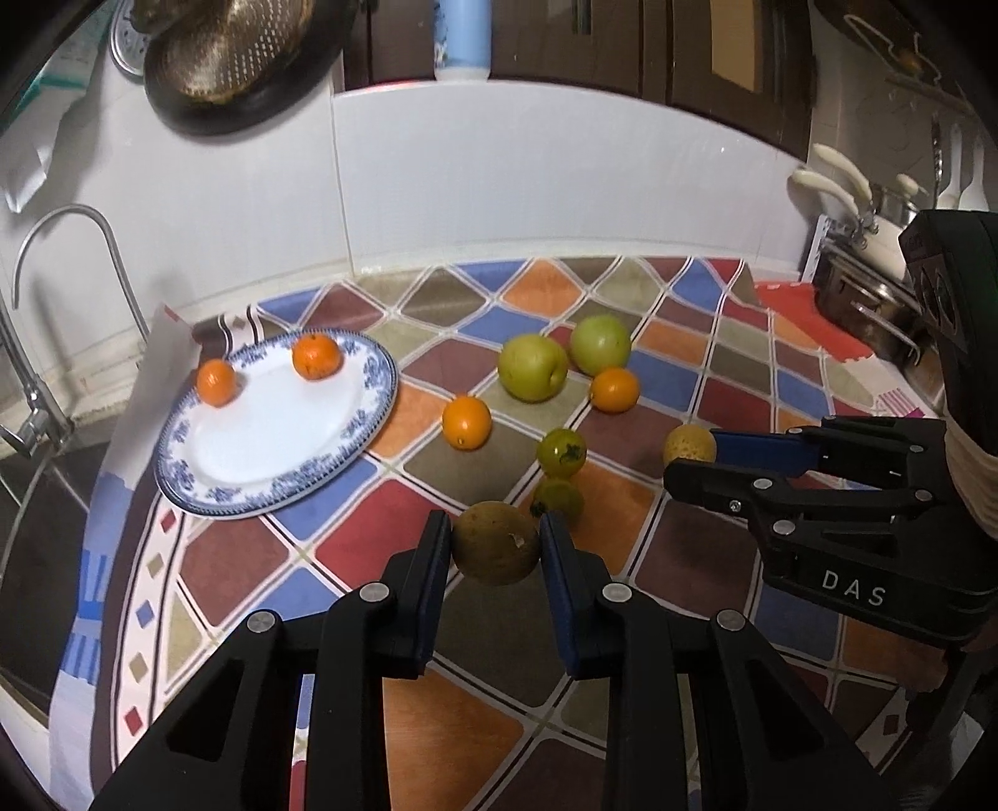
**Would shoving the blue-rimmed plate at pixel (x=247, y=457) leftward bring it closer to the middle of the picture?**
no

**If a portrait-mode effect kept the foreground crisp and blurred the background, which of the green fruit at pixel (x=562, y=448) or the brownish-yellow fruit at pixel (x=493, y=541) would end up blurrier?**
the green fruit

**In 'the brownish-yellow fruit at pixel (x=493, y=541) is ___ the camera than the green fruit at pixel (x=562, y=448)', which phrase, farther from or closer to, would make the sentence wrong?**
farther from

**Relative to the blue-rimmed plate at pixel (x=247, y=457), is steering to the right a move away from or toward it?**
away from

